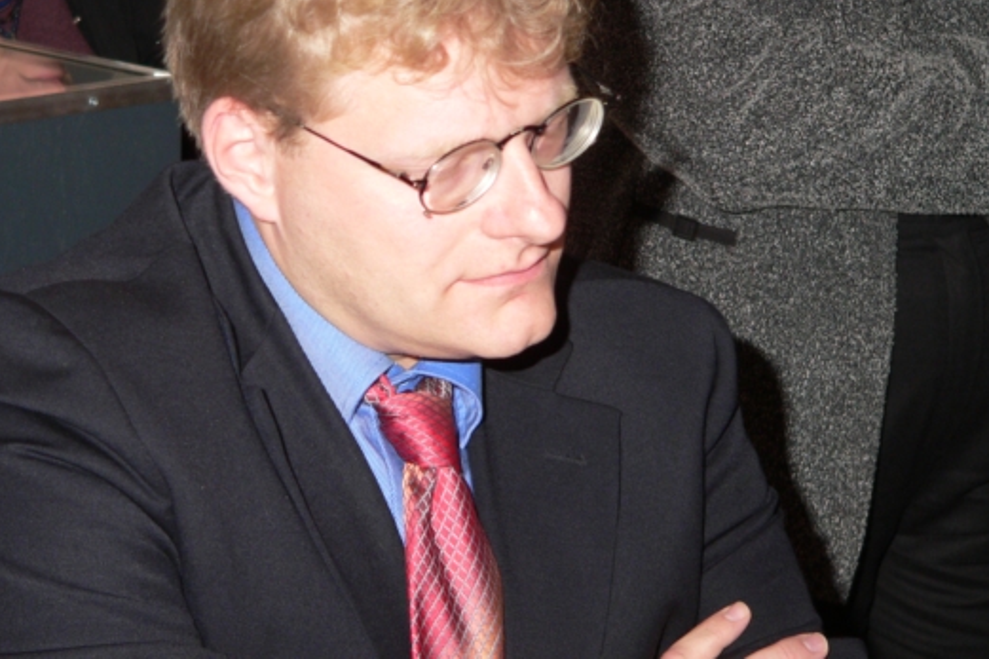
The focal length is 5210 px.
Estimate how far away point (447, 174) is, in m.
2.391
